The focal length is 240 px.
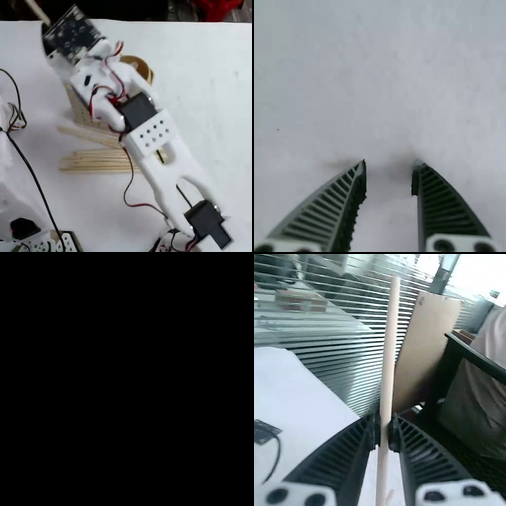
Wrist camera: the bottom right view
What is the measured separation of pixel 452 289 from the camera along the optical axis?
3.431 feet

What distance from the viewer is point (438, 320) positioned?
1031 millimetres

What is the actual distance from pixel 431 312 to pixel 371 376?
0.369 m

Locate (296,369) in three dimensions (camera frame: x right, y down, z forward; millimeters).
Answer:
(-215, -28, 625)

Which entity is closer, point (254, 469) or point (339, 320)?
point (254, 469)

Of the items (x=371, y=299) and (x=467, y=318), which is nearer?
(x=371, y=299)

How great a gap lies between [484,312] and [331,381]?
100.0 cm

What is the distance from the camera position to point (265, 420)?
0.464 m

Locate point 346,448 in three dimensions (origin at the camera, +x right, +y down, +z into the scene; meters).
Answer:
(-0.014, 0.029, 0.103)

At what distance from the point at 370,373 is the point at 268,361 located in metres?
0.501

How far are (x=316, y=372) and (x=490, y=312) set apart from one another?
1.129 m

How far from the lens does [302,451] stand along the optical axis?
0.437 m

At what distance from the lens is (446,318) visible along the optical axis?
1.068 metres

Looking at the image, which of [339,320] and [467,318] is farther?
[467,318]

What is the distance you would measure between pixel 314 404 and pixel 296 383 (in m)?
0.082

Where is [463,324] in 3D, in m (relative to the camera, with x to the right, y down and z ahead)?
(0.452, -0.301, 1.285)

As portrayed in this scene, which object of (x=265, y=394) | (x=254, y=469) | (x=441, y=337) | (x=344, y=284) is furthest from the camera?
(x=441, y=337)

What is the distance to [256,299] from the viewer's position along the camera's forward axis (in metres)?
0.593

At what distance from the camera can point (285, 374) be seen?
1.950 ft

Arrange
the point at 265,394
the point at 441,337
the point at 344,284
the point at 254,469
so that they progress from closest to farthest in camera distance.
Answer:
the point at 254,469 < the point at 265,394 < the point at 344,284 < the point at 441,337

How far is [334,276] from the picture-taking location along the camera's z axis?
69.4cm

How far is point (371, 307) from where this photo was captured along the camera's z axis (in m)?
0.846

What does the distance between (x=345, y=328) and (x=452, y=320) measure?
554mm
